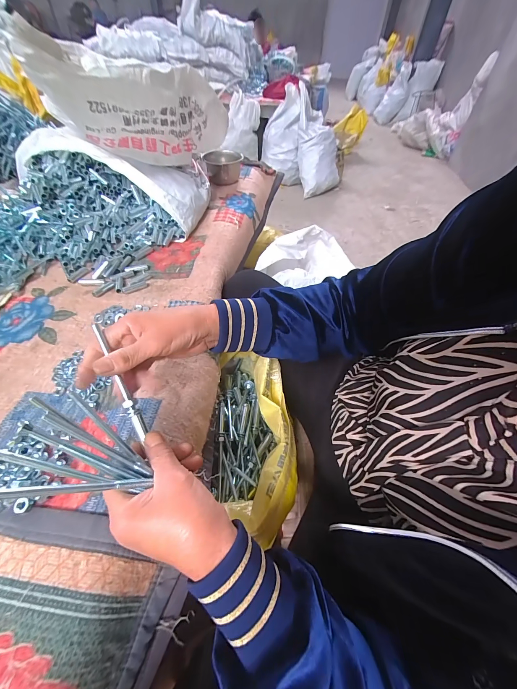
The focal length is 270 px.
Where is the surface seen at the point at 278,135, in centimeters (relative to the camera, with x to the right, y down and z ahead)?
(15.0, -156.9, 202.9)

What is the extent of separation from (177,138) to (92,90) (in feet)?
0.632

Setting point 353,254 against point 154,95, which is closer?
point 154,95

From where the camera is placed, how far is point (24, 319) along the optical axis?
44.4 cm

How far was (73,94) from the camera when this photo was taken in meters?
0.407

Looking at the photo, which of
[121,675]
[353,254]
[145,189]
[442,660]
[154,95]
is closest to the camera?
[442,660]

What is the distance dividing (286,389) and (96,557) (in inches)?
13.93

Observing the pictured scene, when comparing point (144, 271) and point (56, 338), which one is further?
point (144, 271)

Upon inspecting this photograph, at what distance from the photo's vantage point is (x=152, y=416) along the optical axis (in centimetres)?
32.6

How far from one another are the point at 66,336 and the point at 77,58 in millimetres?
409

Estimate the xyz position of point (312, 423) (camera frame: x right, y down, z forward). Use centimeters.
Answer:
(9.4, 13.5, 46.5)

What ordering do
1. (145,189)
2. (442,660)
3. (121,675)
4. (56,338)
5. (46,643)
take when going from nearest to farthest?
(442,660)
(46,643)
(121,675)
(56,338)
(145,189)

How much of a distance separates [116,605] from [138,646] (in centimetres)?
5.2

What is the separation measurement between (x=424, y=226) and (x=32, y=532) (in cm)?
211.7

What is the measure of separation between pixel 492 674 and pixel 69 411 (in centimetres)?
42.1

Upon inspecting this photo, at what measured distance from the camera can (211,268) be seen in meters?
0.526

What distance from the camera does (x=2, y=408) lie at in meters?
0.345

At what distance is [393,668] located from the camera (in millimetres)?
194

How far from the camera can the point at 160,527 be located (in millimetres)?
200

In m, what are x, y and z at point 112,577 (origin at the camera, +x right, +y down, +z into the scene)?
(-0.125, 0.199, 0.230)

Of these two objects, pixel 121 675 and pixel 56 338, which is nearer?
pixel 121 675

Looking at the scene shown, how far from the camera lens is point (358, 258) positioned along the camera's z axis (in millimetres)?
1511

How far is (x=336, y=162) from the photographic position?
226.9 cm
